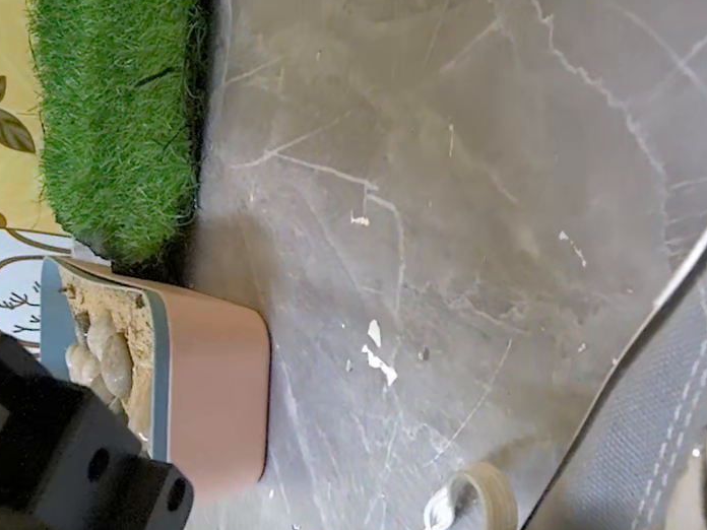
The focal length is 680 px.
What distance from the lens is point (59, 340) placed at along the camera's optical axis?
0.51 meters

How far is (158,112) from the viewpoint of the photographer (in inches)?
16.44

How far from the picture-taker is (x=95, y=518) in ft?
0.53

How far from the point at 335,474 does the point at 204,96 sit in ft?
0.71

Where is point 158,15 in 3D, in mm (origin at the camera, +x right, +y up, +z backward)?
(-95, 119, -418)

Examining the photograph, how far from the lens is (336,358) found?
0.27 metres

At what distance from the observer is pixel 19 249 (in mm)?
713

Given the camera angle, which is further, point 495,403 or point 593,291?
point 495,403

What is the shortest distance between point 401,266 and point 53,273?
0.34 m

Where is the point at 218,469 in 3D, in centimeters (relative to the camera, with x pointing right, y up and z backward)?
(-5.5, -8.4, -30.8)

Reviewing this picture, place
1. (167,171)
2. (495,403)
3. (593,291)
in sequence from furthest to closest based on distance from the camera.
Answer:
(167,171), (495,403), (593,291)

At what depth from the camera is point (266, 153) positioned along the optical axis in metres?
0.33

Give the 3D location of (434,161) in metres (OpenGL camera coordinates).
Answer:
(0.028, 0.029, -0.222)

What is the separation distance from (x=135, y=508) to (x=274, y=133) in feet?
0.62

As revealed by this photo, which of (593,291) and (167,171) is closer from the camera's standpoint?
(593,291)

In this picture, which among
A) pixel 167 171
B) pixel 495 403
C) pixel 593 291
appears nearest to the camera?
pixel 593 291

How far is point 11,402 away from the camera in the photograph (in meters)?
0.14

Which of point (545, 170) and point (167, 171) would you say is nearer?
point (545, 170)

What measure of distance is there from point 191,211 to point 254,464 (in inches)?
5.79

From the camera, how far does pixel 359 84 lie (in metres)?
0.27

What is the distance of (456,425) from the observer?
20.4 cm

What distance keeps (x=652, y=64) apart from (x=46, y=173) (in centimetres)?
56.6

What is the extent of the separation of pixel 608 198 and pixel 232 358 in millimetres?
194
